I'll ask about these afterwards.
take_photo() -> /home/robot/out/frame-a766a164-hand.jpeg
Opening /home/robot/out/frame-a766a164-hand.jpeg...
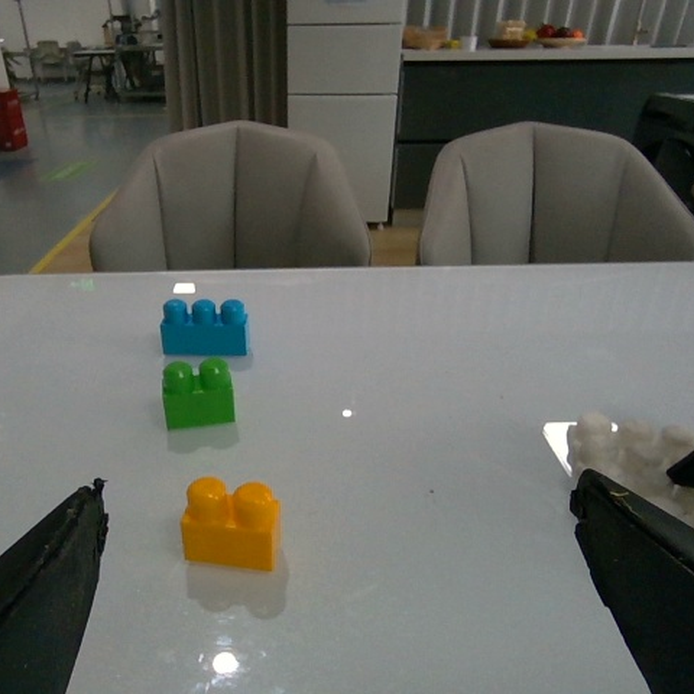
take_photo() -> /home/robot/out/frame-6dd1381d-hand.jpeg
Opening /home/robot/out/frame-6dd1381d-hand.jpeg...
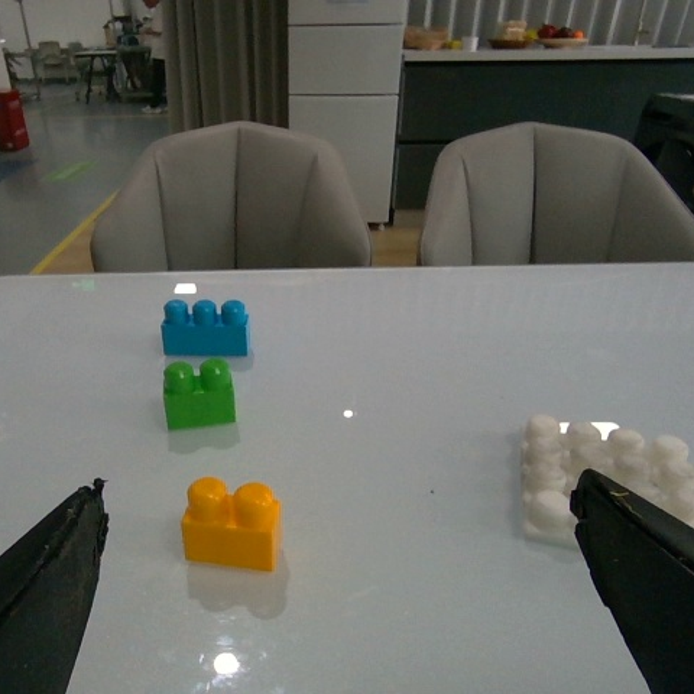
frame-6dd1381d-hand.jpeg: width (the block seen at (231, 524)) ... 2.6 inches
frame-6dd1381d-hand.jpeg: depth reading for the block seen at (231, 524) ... 15.1 inches
